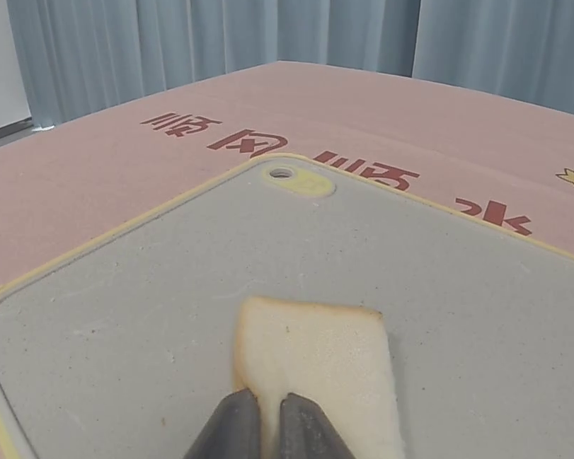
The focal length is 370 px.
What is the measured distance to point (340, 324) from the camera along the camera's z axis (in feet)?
0.357

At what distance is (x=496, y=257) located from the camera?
0.149 m

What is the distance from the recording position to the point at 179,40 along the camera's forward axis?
1323 millimetres

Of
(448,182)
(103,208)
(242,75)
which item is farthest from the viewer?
(242,75)

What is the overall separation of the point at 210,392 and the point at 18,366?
6.7cm

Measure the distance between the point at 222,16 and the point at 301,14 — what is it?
0.331 meters

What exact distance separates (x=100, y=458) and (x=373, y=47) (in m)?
1.035

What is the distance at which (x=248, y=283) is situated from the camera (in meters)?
0.138

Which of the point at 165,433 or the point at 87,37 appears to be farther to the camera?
the point at 87,37

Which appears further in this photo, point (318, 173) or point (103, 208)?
point (318, 173)

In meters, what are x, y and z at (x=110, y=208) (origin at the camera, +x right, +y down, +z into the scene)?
(-0.095, -0.011, 0.186)

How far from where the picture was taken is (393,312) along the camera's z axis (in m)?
0.125

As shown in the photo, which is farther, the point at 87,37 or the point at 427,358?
the point at 87,37

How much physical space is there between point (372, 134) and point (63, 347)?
0.244 meters

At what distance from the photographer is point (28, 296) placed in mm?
127

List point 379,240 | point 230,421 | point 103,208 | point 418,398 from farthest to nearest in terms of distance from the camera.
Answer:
point 103,208 > point 379,240 > point 418,398 > point 230,421

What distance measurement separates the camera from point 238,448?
6.8cm

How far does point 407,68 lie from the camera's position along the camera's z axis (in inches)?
35.89

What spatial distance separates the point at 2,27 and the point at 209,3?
2264 mm

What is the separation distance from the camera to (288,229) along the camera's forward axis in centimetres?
16.7

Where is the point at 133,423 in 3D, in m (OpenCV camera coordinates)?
(-0.042, 0.054, 0.090)

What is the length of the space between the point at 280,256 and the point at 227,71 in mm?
1264

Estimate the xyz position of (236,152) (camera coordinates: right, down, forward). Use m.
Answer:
(-0.034, -0.052, 0.245)
